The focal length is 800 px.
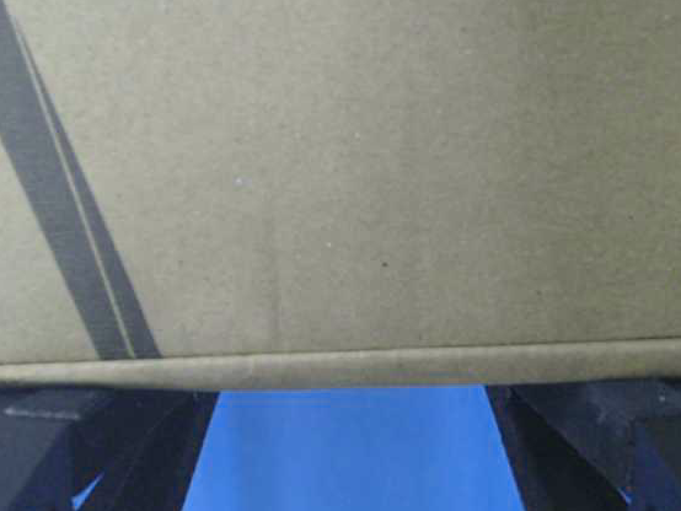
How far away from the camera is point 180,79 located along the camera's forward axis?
89mm

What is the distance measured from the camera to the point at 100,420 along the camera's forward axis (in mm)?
95

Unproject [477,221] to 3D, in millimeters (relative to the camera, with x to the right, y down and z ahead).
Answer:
(16, -4, 94)

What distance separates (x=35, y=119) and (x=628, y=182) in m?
0.068

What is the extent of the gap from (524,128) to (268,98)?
2.9 centimetres

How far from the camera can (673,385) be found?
98 millimetres

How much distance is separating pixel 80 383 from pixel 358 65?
0.052 metres

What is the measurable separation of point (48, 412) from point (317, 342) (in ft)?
0.107

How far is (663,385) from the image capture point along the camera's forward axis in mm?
95

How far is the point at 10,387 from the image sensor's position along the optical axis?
101 mm

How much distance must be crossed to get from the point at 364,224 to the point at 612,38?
34mm

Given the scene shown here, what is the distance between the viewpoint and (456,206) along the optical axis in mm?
93

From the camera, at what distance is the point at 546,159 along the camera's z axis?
91 mm

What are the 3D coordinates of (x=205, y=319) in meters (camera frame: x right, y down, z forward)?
(-0.017, 0.008, 0.099)

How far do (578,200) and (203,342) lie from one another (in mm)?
49

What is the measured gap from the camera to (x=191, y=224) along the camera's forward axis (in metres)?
0.095

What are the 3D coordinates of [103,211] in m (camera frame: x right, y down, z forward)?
(-0.028, -0.005, 0.095)

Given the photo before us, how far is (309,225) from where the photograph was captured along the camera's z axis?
9.4 centimetres
